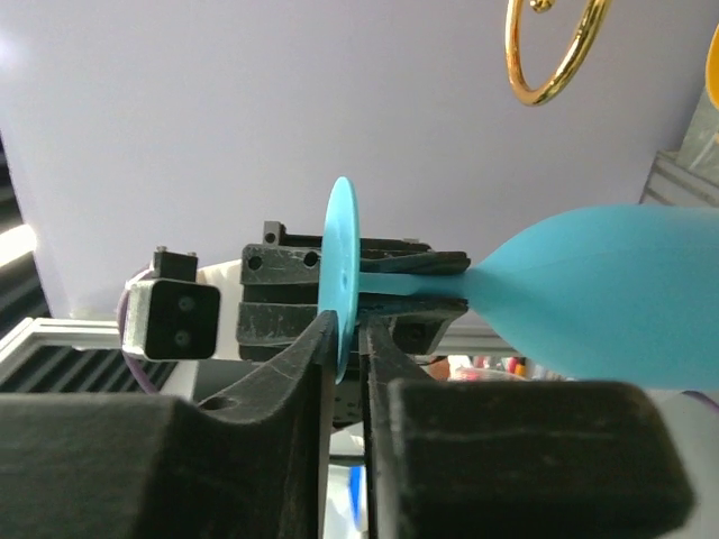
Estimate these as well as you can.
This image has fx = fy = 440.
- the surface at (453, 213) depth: 62.5 centimeters
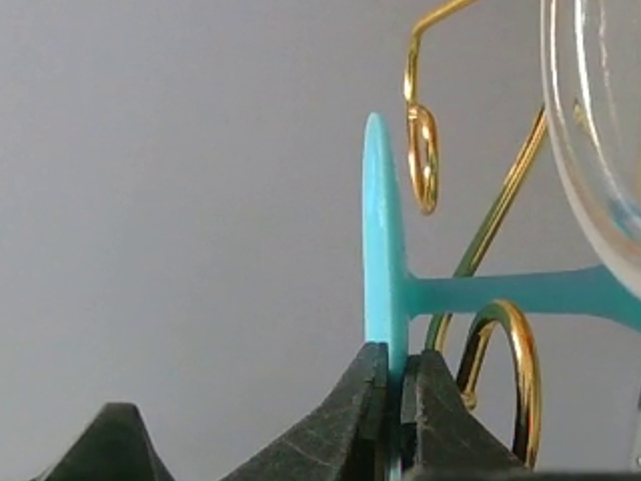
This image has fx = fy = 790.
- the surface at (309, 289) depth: 61.9 centimeters
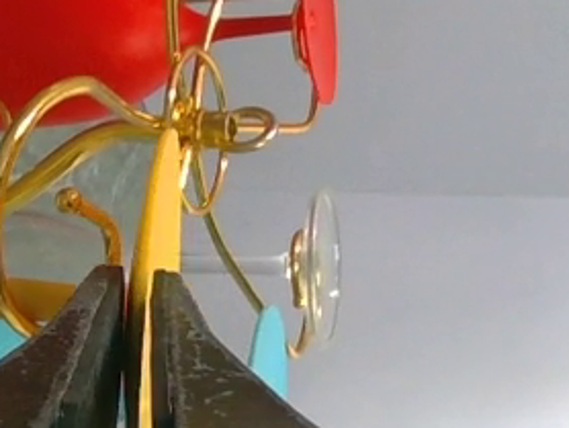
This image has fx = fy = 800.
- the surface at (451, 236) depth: 109.4 centimeters
